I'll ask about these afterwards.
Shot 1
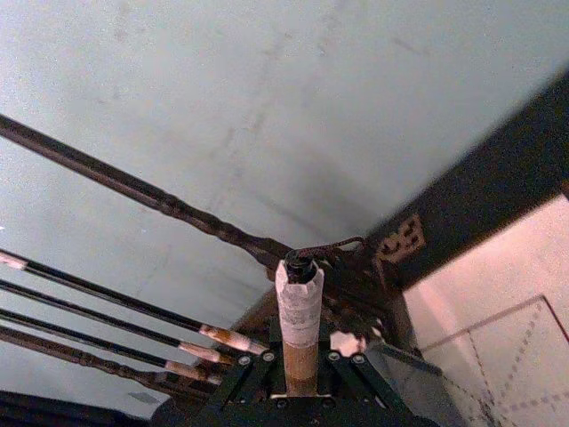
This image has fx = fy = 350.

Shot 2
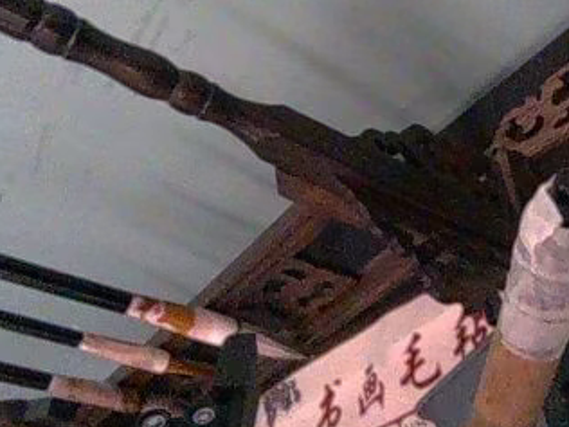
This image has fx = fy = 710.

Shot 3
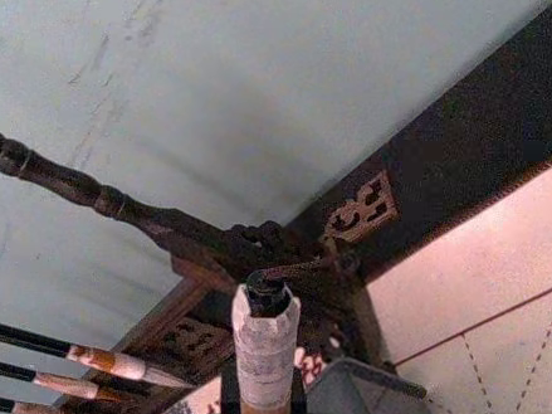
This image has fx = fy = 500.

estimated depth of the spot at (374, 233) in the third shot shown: 31.2 centimetres
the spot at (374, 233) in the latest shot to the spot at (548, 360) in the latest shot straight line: 12.7 centimetres
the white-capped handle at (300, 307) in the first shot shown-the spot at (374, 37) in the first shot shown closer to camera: the white-capped handle at (300, 307) in the first shot shown
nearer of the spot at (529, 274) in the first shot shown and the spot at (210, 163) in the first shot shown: the spot at (529, 274) in the first shot shown
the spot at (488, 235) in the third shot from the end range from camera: 24.7 centimetres
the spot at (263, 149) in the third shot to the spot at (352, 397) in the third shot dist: 19.0 centimetres
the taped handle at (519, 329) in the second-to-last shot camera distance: 13.4 centimetres
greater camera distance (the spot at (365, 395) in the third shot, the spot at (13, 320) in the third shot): the spot at (13, 320) in the third shot
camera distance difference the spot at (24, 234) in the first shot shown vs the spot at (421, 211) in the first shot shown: 10.0 centimetres
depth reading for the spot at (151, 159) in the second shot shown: 42.4 centimetres
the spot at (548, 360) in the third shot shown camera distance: 20.5 centimetres
